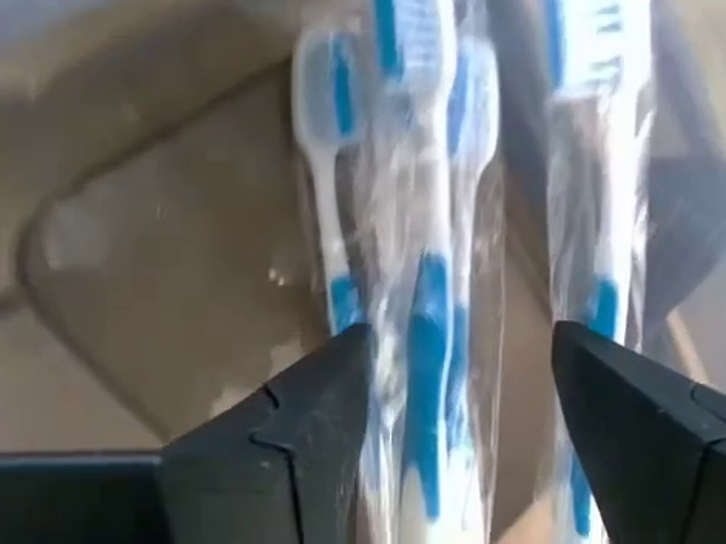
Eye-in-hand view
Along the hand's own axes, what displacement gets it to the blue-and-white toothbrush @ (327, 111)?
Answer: left: 0.036 m, up: 0.047 m, forward: 0.039 m
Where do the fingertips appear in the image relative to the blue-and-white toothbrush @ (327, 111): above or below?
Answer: below
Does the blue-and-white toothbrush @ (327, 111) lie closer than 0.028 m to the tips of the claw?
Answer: no
